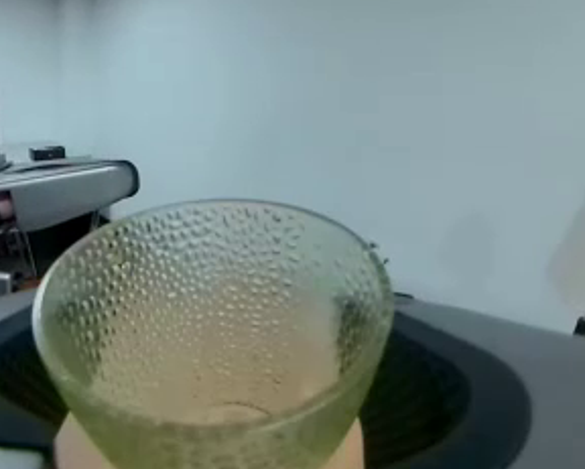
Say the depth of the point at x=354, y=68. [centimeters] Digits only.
105.6
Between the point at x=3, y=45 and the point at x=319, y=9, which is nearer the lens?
point at x=319, y=9
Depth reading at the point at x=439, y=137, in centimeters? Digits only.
100.7
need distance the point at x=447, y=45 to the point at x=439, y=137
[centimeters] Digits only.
30.2
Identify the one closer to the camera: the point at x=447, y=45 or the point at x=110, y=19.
point at x=447, y=45
